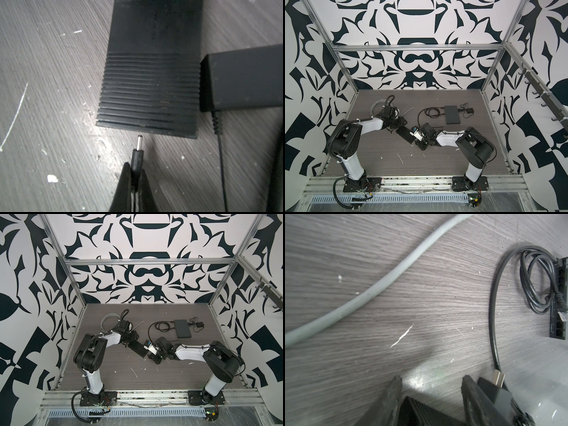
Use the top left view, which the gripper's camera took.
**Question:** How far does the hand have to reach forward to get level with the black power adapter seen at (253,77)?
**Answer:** Approximately 9 millimetres.

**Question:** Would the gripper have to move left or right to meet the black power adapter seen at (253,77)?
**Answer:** Right.

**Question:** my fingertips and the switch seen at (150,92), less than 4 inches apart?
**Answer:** Yes.

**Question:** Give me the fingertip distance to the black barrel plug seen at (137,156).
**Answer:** Approximately 23 millimetres.

